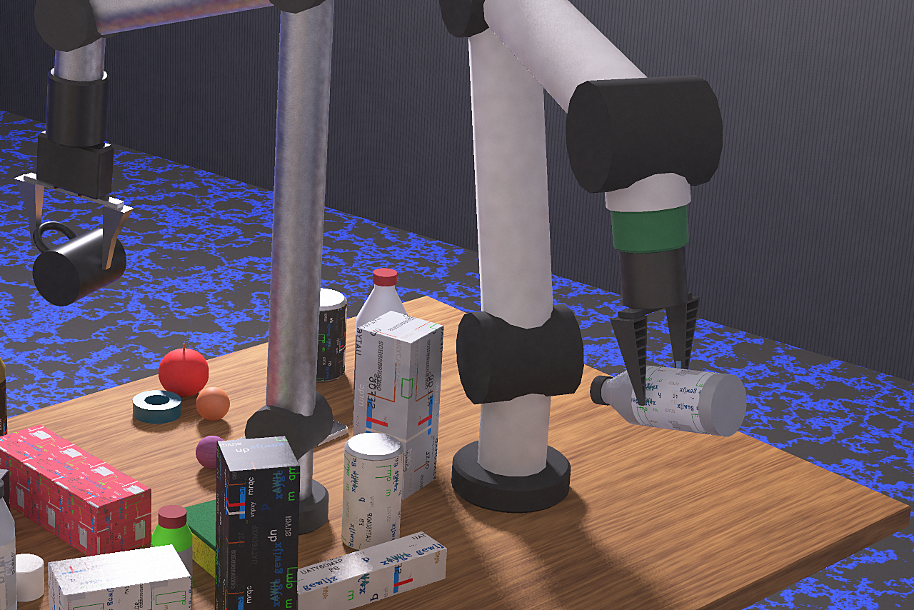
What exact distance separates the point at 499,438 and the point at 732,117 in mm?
2681

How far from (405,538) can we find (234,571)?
0.880 ft

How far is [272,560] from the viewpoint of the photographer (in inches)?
80.24

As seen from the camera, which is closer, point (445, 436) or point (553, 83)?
point (553, 83)

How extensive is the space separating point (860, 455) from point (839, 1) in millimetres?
1054

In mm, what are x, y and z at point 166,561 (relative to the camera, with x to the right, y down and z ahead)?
(-295, 261, 2071)

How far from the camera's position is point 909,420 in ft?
15.161

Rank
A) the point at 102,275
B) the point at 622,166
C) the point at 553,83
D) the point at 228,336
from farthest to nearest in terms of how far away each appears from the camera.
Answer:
1. the point at 228,336
2. the point at 102,275
3. the point at 553,83
4. the point at 622,166

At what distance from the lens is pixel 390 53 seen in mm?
5506

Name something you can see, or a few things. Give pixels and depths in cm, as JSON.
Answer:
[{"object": "box", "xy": [75, 493], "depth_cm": 223.7}, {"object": "ball", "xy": [208, 451], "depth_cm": 244.0}]

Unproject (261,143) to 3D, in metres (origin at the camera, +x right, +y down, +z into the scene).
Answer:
(-0.563, -0.466, 5.878)

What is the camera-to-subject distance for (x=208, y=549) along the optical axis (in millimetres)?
2212

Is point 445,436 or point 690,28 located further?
point 690,28

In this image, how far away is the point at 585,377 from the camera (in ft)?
9.127

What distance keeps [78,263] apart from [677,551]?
0.758 metres

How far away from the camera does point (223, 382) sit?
2.703 meters

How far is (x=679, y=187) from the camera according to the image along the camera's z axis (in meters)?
1.977

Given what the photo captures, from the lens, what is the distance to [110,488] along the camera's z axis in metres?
2.251
